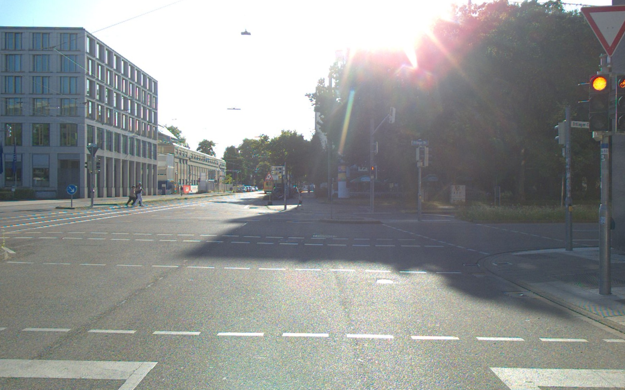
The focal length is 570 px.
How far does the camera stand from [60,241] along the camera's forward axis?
15.8 metres

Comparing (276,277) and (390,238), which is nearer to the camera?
(276,277)

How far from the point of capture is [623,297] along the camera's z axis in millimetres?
8268

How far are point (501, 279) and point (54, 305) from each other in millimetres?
7336

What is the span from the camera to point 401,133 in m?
44.1

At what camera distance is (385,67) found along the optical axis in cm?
4483

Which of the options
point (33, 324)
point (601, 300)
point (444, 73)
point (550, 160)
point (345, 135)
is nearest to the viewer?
point (33, 324)

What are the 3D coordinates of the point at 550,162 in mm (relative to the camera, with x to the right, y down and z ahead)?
(17178, -2245, 41011)

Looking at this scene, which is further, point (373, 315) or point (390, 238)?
point (390, 238)

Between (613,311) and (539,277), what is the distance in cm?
304

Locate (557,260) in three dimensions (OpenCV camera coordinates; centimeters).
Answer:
(530, 135, 1231)

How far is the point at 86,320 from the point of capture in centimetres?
680

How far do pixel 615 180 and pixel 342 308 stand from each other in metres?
10.00

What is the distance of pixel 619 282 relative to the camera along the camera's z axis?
9.34 m

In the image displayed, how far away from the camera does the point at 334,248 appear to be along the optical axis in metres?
15.5

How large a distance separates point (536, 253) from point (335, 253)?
496 centimetres

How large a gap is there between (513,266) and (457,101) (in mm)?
32404

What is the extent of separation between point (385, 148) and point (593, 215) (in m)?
23.8

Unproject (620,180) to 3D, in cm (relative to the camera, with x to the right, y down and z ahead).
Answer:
(763, -35, 1400)

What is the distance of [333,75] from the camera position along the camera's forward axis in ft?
170

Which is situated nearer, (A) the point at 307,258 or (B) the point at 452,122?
(A) the point at 307,258

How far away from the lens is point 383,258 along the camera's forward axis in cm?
1340

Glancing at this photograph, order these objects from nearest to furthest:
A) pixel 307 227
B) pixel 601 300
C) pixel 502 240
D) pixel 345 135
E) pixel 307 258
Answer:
1. pixel 601 300
2. pixel 307 258
3. pixel 502 240
4. pixel 307 227
5. pixel 345 135
